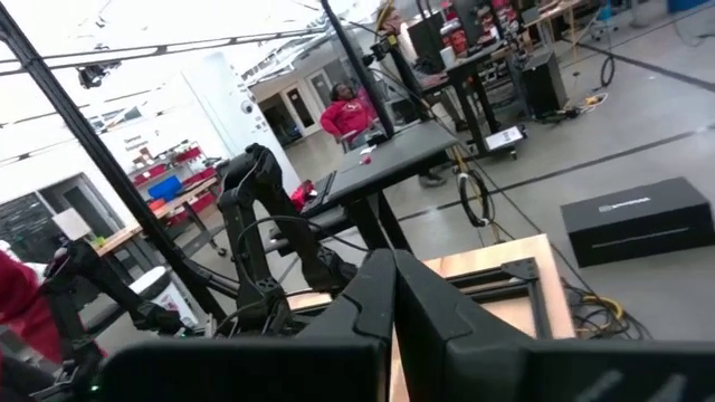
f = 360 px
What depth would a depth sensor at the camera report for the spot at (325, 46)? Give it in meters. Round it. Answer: About 5.1 m
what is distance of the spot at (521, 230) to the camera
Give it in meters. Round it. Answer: About 2.2 m
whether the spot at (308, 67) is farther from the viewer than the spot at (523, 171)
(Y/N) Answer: Y
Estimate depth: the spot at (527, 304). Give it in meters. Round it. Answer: About 0.6 m
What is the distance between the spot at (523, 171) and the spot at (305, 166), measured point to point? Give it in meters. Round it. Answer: About 3.0 m
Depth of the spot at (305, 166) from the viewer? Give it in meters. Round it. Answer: About 5.0 m
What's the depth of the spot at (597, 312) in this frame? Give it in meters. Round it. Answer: About 1.5 m
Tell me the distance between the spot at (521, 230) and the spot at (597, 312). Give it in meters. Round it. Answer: About 0.8 m
